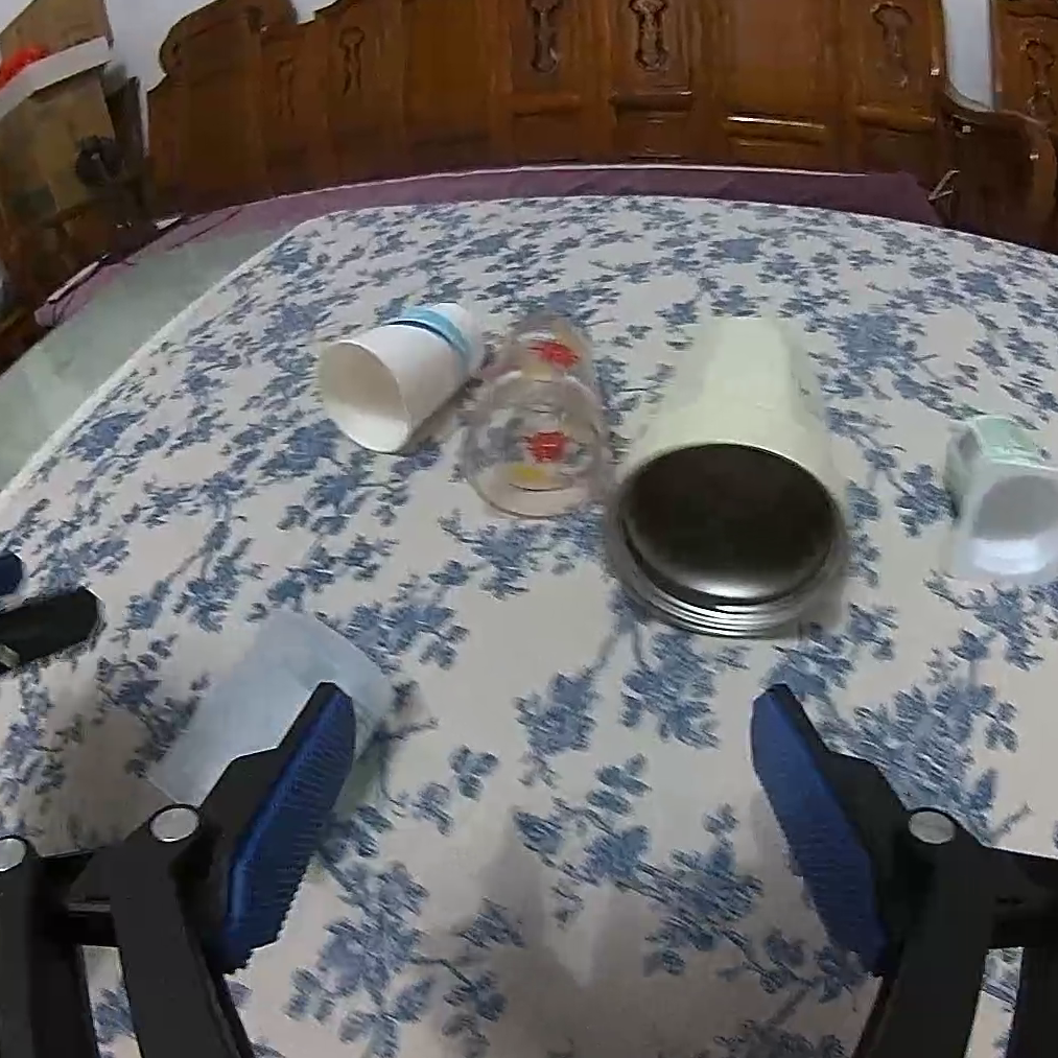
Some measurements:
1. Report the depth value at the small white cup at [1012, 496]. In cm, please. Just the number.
22
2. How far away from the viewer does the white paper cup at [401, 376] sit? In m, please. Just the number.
0.32
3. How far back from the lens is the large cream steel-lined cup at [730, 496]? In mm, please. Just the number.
249
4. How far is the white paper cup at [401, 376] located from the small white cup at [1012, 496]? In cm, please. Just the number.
30
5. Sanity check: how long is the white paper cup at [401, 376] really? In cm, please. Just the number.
10
